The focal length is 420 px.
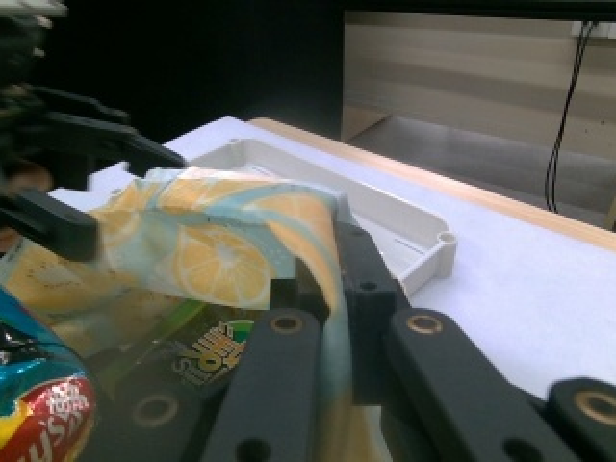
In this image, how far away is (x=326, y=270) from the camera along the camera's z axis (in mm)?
92

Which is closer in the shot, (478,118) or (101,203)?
(101,203)

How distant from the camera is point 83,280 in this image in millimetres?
198

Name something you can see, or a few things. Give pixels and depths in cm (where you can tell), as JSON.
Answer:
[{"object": "green packet", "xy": [212, 362]}, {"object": "bag", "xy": [212, 251], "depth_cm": 14.6}]

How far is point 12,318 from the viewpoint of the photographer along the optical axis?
0.367 feet

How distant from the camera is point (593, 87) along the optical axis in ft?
3.99

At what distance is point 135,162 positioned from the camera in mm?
255

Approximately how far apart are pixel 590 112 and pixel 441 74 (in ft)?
1.58

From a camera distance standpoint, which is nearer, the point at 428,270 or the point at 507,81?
the point at 428,270

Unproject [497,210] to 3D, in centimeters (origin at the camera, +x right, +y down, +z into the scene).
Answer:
(20.2, -2.2, 45.4)

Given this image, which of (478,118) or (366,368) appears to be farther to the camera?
(478,118)

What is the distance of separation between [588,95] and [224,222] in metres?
1.44

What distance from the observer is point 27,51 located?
8.09 inches

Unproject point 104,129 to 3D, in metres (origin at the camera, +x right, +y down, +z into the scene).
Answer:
(-0.119, -0.059, 0.240)

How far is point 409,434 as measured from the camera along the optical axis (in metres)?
0.07

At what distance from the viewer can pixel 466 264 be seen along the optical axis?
1.210ft

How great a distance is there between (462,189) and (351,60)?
138.4 cm

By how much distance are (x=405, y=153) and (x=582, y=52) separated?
86.8 cm
